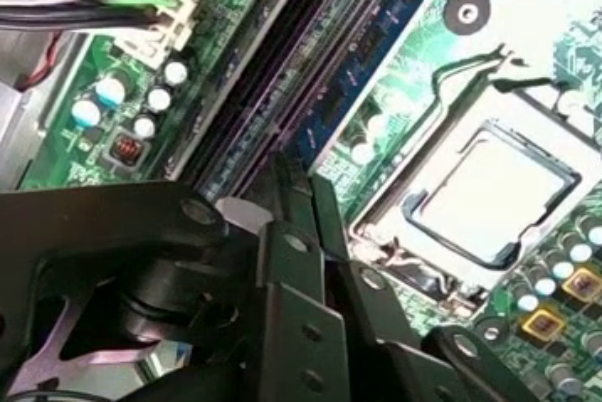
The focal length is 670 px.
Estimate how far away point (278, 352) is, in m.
0.09
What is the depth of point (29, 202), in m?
0.10
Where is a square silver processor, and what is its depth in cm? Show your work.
Pixel: (498, 172)
Edge pixels: (409, 266), (553, 113)
Size in pixels = √((553 − 409)² + (266 − 113)²) = 210 px
Physical size ≈ 6.0 cm
Distance from the camera = focal length × physical size ÷ size in pixels = 670 × 6.0 ÷ 210 = 19.1 cm
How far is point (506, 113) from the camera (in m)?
0.18
